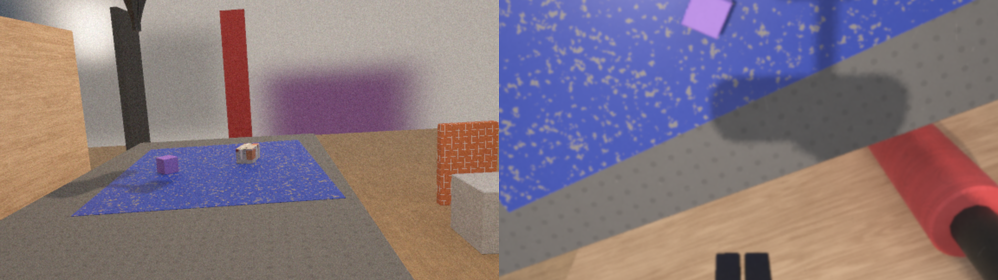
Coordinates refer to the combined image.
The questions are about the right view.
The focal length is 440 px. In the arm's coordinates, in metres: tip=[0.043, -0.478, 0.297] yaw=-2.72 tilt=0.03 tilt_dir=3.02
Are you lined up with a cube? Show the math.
Cube: pixel (707, 10)
Going straight down, the gripper lands at: (724, 39)
Offset right in the picture ≈ -0.013 m
Offset up in the picture ≈ 0.031 m
Picture right, in the arm's axes = (cos(yaw), sin(yaw)) = (cos(-2.72), sin(-2.72)) = (-0.912, -0.409)
Picture up, in the arm's axes = (-sin(yaw), cos(yaw)) = (0.409, -0.912)
Move = offset right * picture right + offset up * picture up = -0.013 * (-0.912, -0.409) + 0.031 * (0.409, -0.912) = (0.025, -0.023) m
New position = tip + move = (0.043, -0.478) + (0.025, -0.023) = (0.068, -0.501) m
Length of the move = sqrt(0.025^2 + (-0.023)^2) = 0.034 m
Lined up (within 0.02 m)? 0.034 >= 0.02, so no
